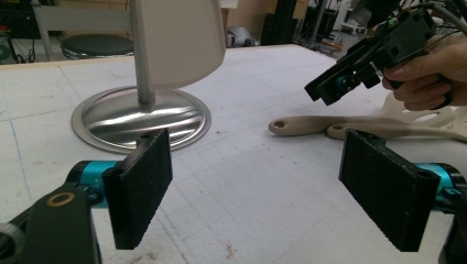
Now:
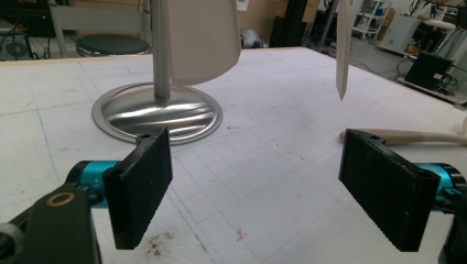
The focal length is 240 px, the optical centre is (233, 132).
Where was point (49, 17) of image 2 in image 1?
[33, 17]
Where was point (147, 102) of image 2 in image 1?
[130, 108]
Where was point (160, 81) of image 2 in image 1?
[143, 85]
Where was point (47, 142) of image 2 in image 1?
[20, 155]
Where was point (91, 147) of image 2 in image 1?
[69, 160]
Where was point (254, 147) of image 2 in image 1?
[245, 153]
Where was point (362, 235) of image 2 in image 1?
[359, 245]
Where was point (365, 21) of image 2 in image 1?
[354, 17]
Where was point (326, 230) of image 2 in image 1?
[321, 241]
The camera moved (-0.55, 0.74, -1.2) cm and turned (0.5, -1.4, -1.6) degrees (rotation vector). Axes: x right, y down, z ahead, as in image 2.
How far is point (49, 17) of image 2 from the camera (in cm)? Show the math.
Match in image 1: (33, 17)
Lens distortion: small
With the camera's turn undone = (33, 17) rotated by (-0.5, 1.4, 1.6) degrees = (47, 16)
Disparity in x = 47 - 49 = -2 px, too small to triangulate
Depth by eye ≈ 191.9 cm
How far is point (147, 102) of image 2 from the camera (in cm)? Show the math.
Match in image 1: (130, 108)
Lens distortion: small
With the camera's turn undone = (130, 108) rotated by (-0.5, 1.4, 1.6) degrees = (138, 108)
Disparity in x = 138 - 147 = -9 px, too small to triangulate
Depth by eye ≈ 28.3 cm
